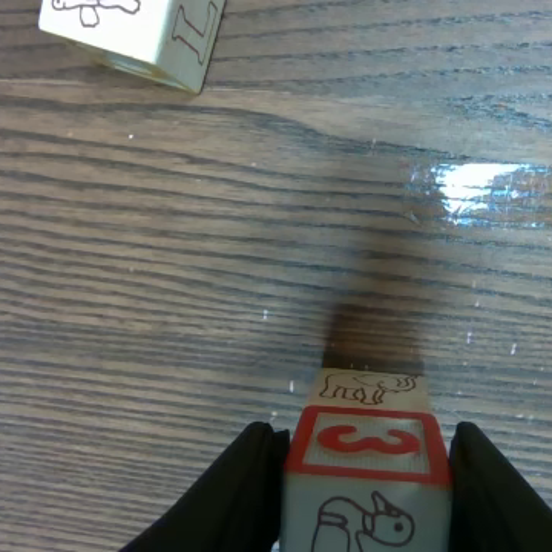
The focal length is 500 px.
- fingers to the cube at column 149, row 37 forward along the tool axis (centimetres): 5.5
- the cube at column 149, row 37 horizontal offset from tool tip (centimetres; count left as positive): 4.5
